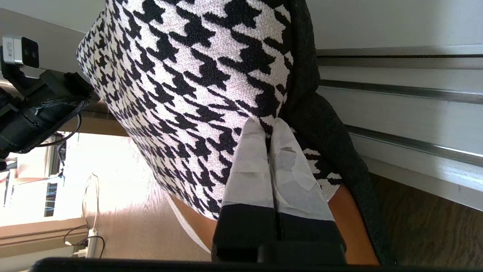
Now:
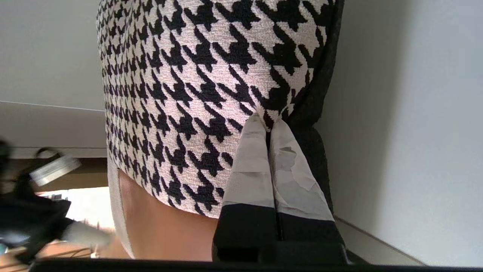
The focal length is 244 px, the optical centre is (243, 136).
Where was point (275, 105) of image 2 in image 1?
moved
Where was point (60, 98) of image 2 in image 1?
[80, 23]
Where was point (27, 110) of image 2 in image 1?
[47, 31]
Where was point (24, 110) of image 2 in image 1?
[44, 30]
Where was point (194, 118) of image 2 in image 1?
moved
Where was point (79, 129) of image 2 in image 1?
hidden
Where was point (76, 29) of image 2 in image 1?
out of view
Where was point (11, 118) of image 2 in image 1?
[31, 36]
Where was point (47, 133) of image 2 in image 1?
[64, 59]
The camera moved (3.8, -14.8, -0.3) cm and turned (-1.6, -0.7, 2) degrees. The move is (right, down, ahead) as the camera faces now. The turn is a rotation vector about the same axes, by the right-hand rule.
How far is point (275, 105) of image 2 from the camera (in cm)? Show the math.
Match in image 1: it moved, so can't triangulate
Depth by eye: about 15.2 cm
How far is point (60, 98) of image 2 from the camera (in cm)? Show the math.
Match in image 1: (80, 23)
Lens distortion: small
Without the rotation = (80, 23) rotated by (1.6, 0.7, -2) degrees = (78, 21)
Parallax in y = 21 - 98 = -77 px
Pixels from centre = 21 - 136 = -115 px
Depth = (focal length * move down - pixels from centre * move ahead) / parallax = (244 * (-14.8) - (-115) * (-0.3)) / (-77) = (-3611.2 - 34.5) / (-77) = -3645.7 / (-77) = 47.3 cm
